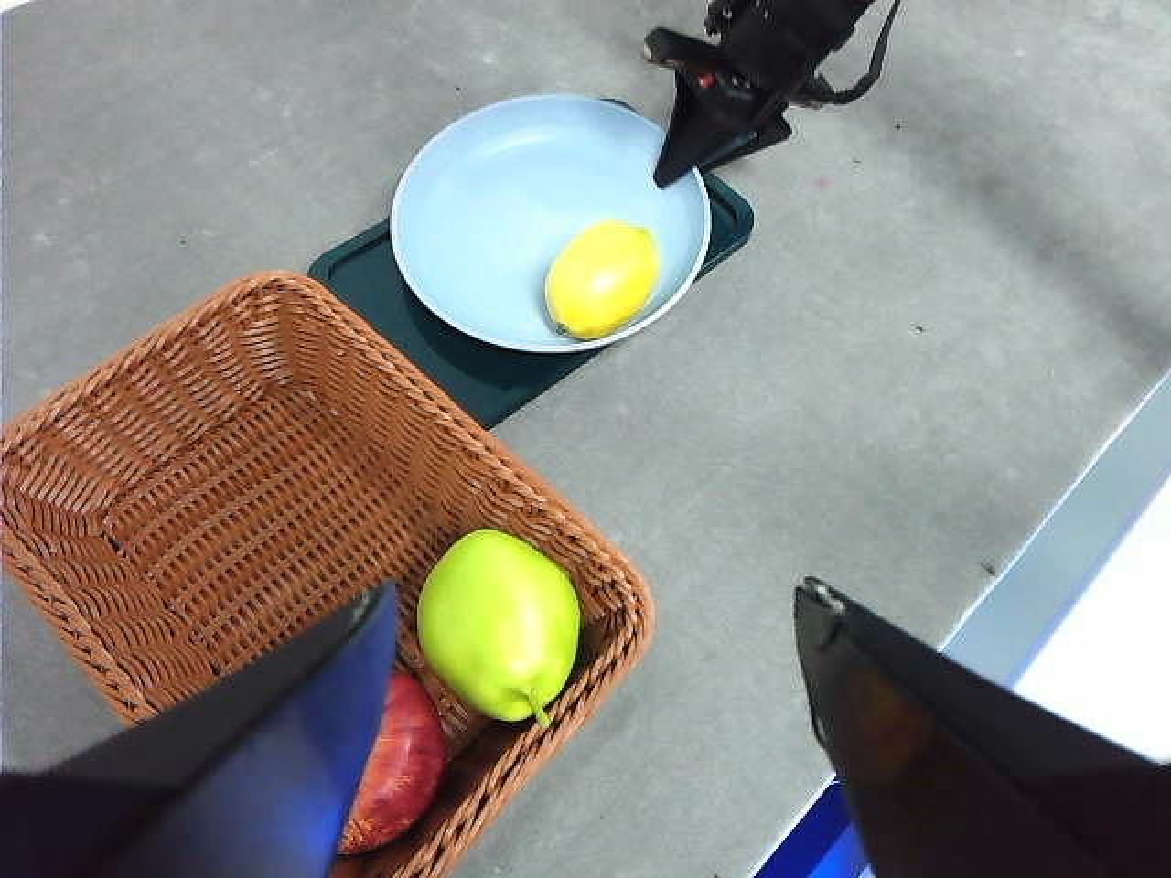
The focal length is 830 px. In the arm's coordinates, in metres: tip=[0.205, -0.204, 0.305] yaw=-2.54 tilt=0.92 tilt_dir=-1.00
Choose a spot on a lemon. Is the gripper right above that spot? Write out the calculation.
Lemon: pixel (604, 277)
Where the gripper would land: (579, 840)
Error right in the picture: about 0.013 m
Error up in the picture: about 0.284 m
Picture right, in the arm's axes = (cos(yaw), sin(yaw)) = (cos(-2.54), sin(-2.54)) = (-0.824, -0.566)
Picture up, in the arm's axes = (-sin(yaw), cos(yaw)) = (0.566, -0.824)
Move = error right * picture right + error up * picture up = 0.013 * (-0.824, -0.566) + 0.284 * (0.566, -0.824) = (0.150, -0.241) m
Target = tip + move = (0.205, -0.204) + (0.150, -0.241) = (0.355, -0.445) m
Distance to move = sqrt(0.150^2 + (-0.241)^2) = 0.284 m
Lined up (within 0.02 m)? 0.284 >= 0.02, so no
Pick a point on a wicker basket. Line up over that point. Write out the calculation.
Wicker basket: pixel (202, 439)
Where the gripper would land: (579, 840)
Error right in the picture: about -0.209 m
Error up in the picture: about 0.199 m
Picture right, in the arm's axes = (cos(yaw), sin(yaw)) = (cos(-2.54), sin(-2.54)) = (-0.824, -0.566)
Picture up, in the arm's axes = (-sin(yaw), cos(yaw)) = (0.566, -0.824)
Move = error right * picture right + error up * picture up = -0.209 * (-0.824, -0.566) + 0.199 * (0.566, -0.824) = (0.285, -0.046) m
Target = tip + move = (0.205, -0.204) + (0.285, -0.046) = (0.490, -0.250) m
Distance to move = sqrt(0.285^2 + (-0.046)^2) = 0.289 m
Lined up before the move (within 0.02 m)? 0.289 >= 0.02, so no
